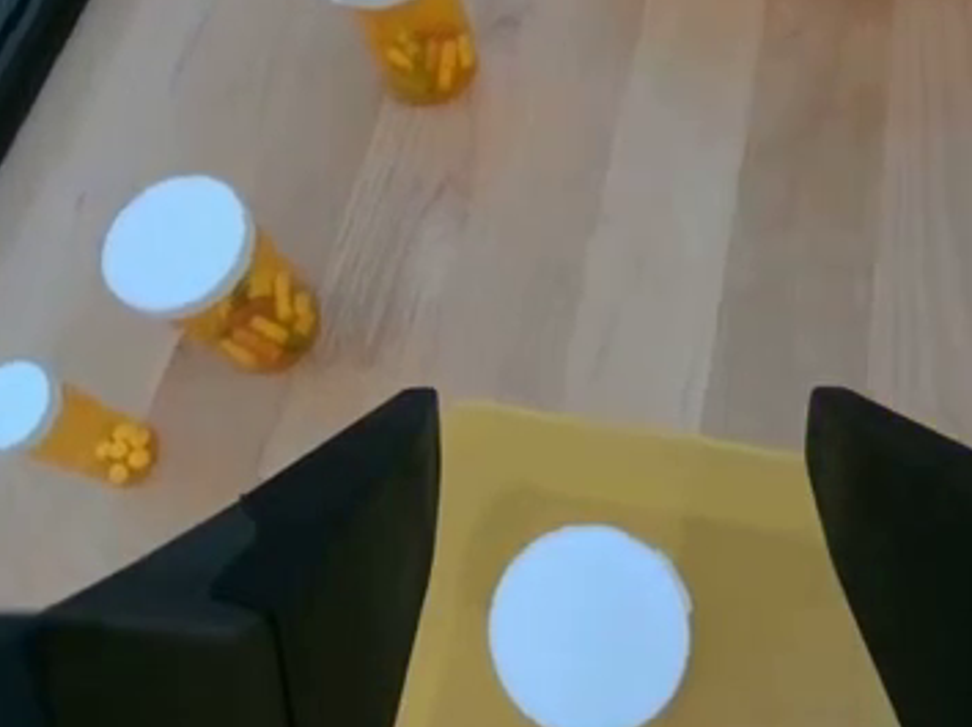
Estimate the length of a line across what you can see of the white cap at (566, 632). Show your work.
Actual size ≈ 4.4 cm
Endpoints: (490, 632), (690, 632)
Size in pixels = 690 − 490 = 200 px
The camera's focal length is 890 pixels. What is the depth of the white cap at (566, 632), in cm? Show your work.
Distance from the camera = focal length × actual size / size in pixels = 890 × 4.4 / 200 = 19.6 cm
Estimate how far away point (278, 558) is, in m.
0.065
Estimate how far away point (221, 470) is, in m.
0.295
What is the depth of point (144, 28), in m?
0.387
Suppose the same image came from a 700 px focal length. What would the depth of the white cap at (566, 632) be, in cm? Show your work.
Distance from the camera = focal length × actual size / size in pixels = 700 × 4.4 / 200 = 15.4 cm
